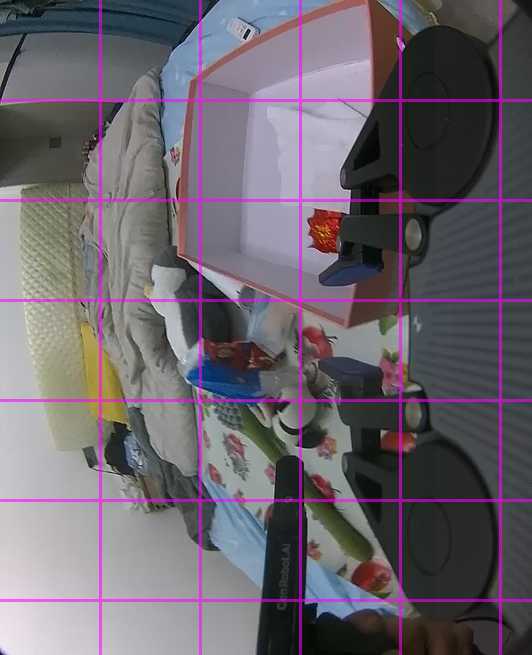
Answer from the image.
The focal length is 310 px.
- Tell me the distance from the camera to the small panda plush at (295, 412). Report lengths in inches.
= 15.9
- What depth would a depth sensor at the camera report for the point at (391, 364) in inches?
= 12.8
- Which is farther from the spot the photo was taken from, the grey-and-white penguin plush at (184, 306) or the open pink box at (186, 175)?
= grey-and-white penguin plush
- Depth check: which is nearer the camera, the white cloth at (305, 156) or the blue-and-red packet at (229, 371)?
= white cloth
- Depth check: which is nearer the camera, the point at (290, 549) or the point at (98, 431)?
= point at (290, 549)
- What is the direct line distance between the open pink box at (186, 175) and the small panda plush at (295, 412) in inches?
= 15.4
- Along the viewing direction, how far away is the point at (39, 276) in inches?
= 62.1
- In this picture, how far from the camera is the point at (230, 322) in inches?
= 23.4
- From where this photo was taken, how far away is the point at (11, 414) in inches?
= 59.8
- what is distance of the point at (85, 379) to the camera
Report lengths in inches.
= 69.8
